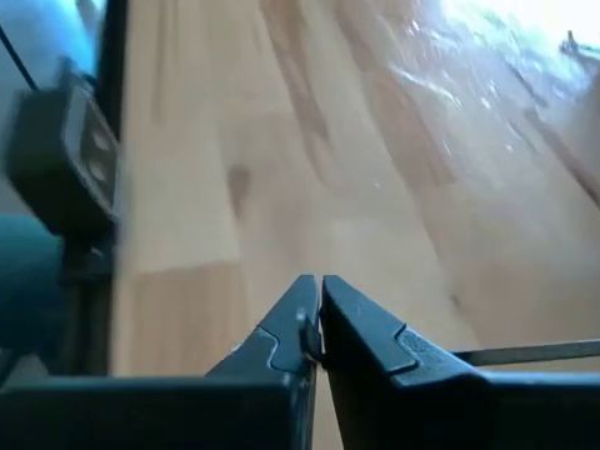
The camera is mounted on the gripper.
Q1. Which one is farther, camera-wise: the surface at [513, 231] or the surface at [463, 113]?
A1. My answer is the surface at [463, 113].

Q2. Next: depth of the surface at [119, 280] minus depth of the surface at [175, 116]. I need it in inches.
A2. Roughly -2.4 in.

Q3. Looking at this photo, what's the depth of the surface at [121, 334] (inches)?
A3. 6.1 in.

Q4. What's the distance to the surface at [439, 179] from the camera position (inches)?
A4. It's roughly 8.3 in from the lens.

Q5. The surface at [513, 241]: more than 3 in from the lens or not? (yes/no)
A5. yes

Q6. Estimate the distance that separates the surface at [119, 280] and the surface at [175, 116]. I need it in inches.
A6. Somewhere around 4.2 in.

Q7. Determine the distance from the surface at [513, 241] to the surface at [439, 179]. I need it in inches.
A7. 1.8 in or so.

